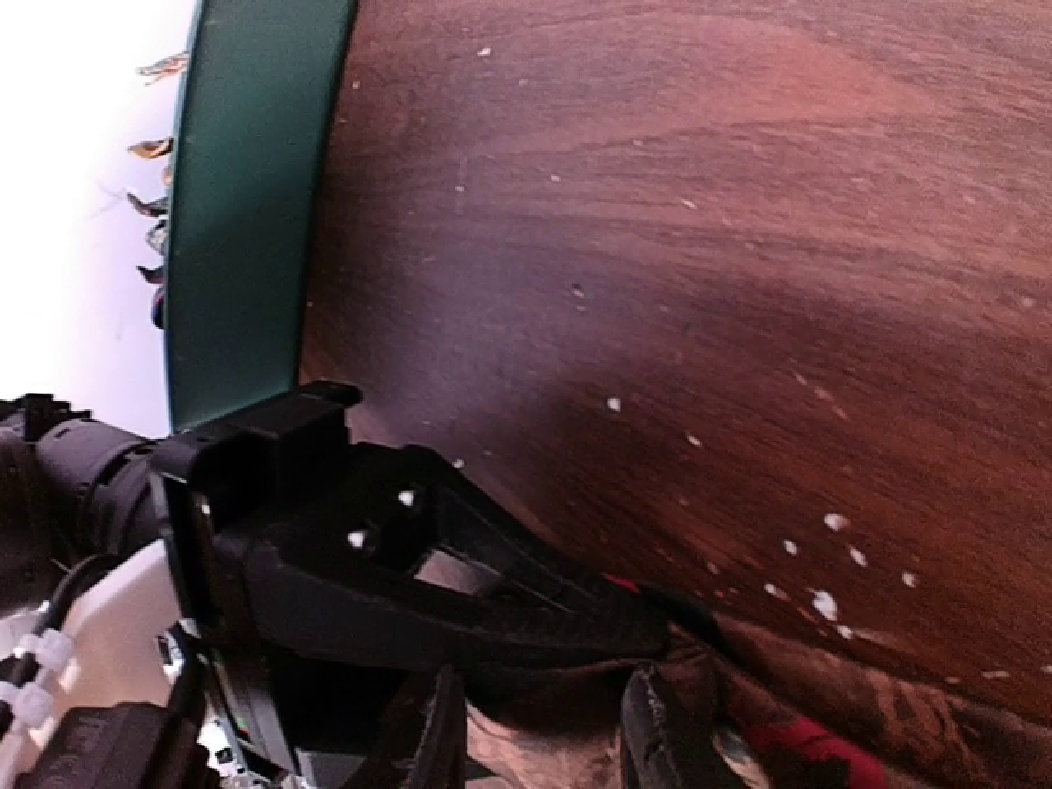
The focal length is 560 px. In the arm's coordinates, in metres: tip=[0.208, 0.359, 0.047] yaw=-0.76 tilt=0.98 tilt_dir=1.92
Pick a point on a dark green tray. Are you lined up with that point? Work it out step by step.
Dark green tray: at (265, 69)
Spot straight below the gripper: (554, 685)
Error right in the picture ≈ -0.190 m
Error up in the picture ≈ 0.213 m
Picture right, in the arm's axes = (cos(yaw), sin(yaw)) = (cos(-0.76), sin(-0.76)) = (0.725, -0.689)
Picture up, in the arm's axes = (-sin(yaw), cos(yaw)) = (0.689, 0.725)
Move = error right × picture right + error up × picture up = -0.190 × (0.725, -0.689) + 0.213 × (0.689, 0.725) = (0.009, 0.285) m
Goal = tip + move = (0.208, 0.359) + (0.009, 0.285) = (0.217, 0.644) m
Distance to move = √(0.009² + 0.285²) = 0.285 m
Lined up (within 0.02 m)? 0.285 ≥ 0.02, so no
